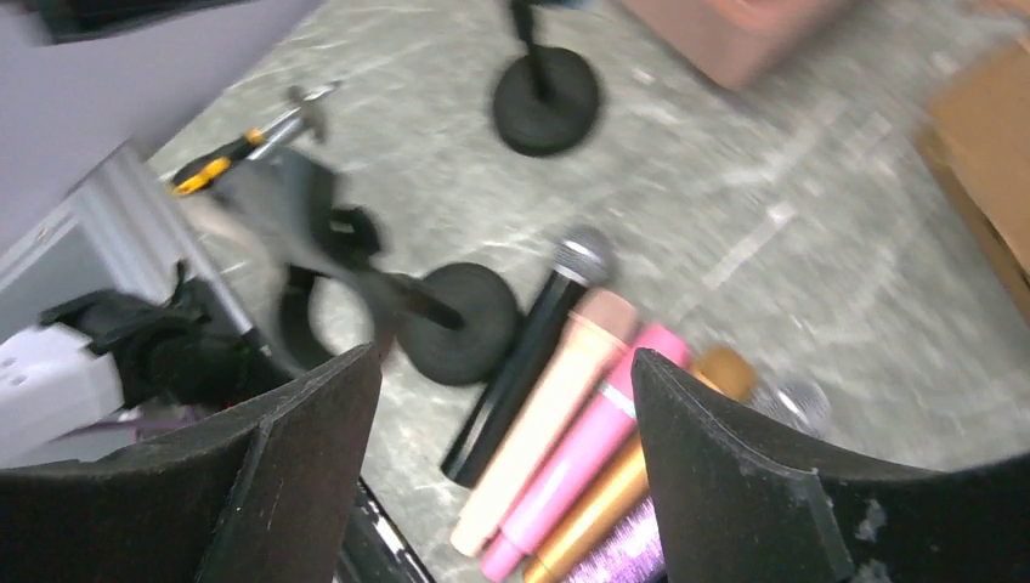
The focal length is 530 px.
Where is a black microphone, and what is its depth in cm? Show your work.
Location: (584, 258)
Edge pixels: (463, 485), (598, 231)
Size in pixels = √((598 - 463)² + (485 - 231)²) = 288 px
Real size ≈ 23.1 cm
Distance = focal length × real size / size in pixels = 530 × 23.1 / 288 = 42.5 cm
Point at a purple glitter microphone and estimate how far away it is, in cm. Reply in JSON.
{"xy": [627, 559], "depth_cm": 37.9}
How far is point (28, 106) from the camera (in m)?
0.494
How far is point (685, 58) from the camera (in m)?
0.489
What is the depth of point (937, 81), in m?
0.445
